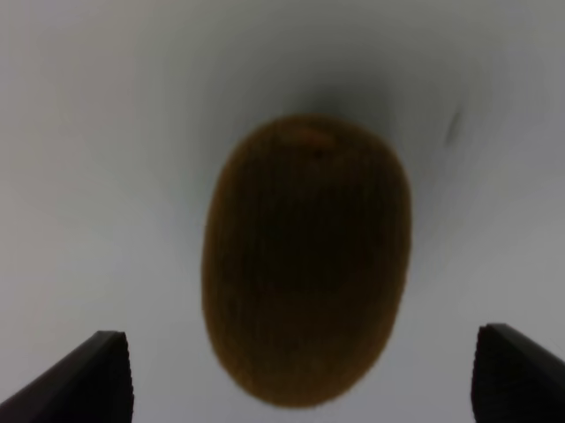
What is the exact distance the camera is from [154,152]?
17.1 cm

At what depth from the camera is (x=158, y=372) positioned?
8.82 inches

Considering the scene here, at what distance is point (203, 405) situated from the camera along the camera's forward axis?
0.233m

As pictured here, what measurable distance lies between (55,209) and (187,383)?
9.3cm

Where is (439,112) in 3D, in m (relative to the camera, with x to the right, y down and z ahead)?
(0.046, -0.029, 0.159)

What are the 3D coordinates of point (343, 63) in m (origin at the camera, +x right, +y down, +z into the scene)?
(0.018, -0.042, 0.153)

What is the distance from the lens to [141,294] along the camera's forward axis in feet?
0.665

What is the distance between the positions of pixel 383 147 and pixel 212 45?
0.057 meters

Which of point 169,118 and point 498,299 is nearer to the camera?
point 169,118

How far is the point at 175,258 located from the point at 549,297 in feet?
0.441

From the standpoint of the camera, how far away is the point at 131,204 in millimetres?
182

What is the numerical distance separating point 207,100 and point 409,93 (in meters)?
0.059

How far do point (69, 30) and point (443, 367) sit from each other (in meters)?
0.179

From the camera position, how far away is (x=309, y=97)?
0.158 metres

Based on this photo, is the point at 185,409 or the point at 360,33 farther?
the point at 185,409

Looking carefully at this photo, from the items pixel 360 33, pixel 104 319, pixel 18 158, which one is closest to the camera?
pixel 360 33

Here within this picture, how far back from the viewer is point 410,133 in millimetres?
163

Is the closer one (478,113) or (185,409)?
(478,113)

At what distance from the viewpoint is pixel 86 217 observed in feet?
0.608

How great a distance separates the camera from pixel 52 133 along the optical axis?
16.9 cm

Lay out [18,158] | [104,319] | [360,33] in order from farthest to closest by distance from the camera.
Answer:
[104,319], [18,158], [360,33]

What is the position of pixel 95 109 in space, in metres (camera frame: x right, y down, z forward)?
(-0.056, -0.030, 0.164)

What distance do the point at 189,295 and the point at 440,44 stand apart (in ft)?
0.402
